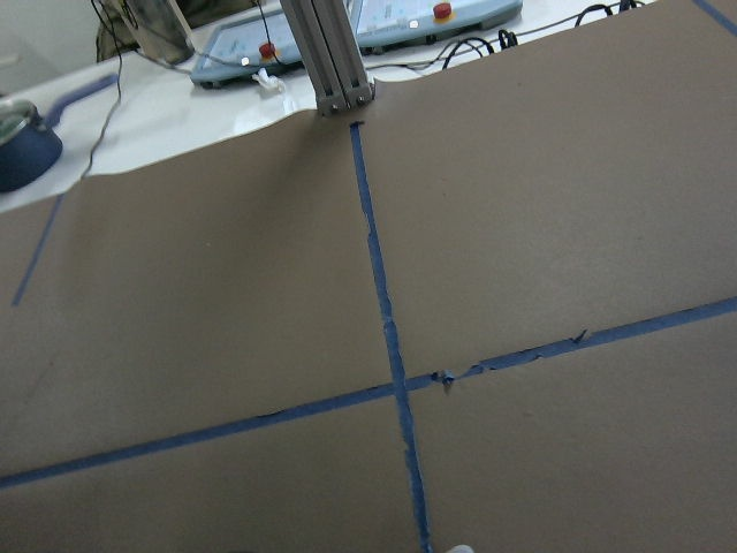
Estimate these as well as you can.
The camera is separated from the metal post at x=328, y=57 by 23 inches.
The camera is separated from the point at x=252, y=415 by 16 inches.
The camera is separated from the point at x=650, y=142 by 19 inches.
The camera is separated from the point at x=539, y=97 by 22 inches.
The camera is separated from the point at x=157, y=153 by 36 inches.
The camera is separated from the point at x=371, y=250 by 19 inches.
